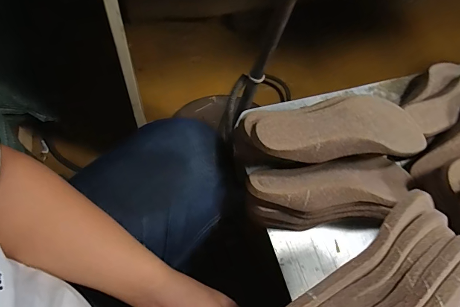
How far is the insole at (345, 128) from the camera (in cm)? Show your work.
Endpoints: (246, 134), (417, 124)
Physical size ≈ 22.0 cm
Apparent size = √((417 - 246)² + (134 - 124)²) = 171 px
Focal length ≈ 330 px
Distance = focal length · physical size / apparent size = 330 · 22.0 / 171 = 42.5 cm
